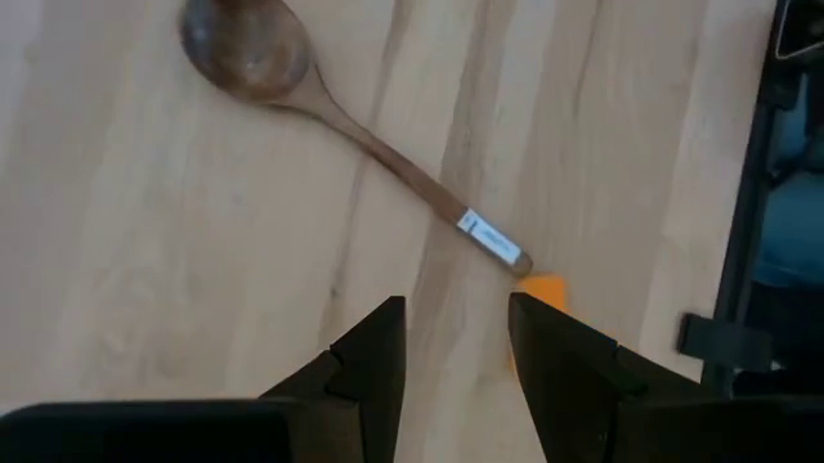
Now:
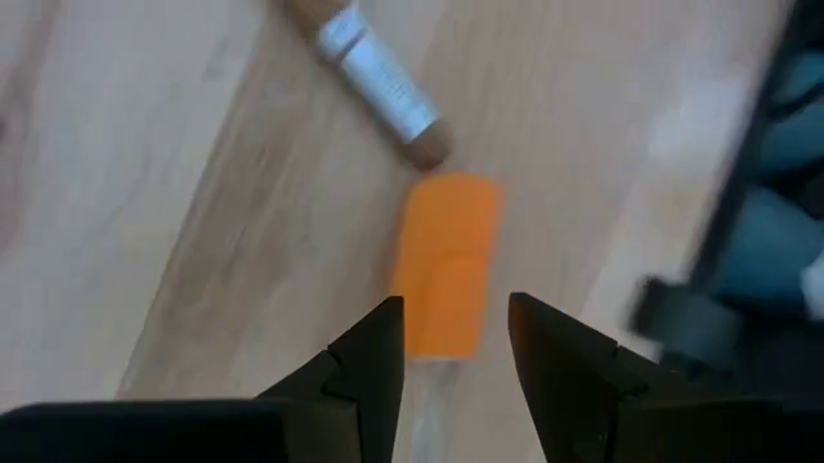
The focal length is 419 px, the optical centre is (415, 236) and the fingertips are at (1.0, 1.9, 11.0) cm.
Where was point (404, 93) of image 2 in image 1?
[503, 242]
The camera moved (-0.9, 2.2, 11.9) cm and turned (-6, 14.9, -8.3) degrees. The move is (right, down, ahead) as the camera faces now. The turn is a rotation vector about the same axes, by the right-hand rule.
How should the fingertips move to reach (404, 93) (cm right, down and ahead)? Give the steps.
Same point in image 1: (503, 242)
Lens distortion: small
With the camera's turn undone = (503, 242) rotated by (6, -14.9, 8.3) degrees = (395, 203)
Parallax in y = 203 − 93 = 110 px
Pixels from centre = 203 − 236 = -33 px
Depth = (focal length × move down − pixels from centre × move ahead) / parallax = (419 × 2.2 − (-33) × 11.9) / 110 = (921.8 − (-392.7)) / 110 = 1314.5 / 110 = 11.9 cm
Right of the camera = (x − centre x) × depth / focal length = (404 − 415) × 11.9 / 419 = -0.3 cm
Down from the camera = (y − centre y) × depth / focal length = (93 − 236) × 11.9 / 419 = -4.1 cm
Offset = (right, down, depth) − fingertips = (-0.3, -4.1, 11.9) − (1.0, 1.9, 11.0) = (-1.3, -6.0, 0.9) cm
Is that point where the fingertips would close? no
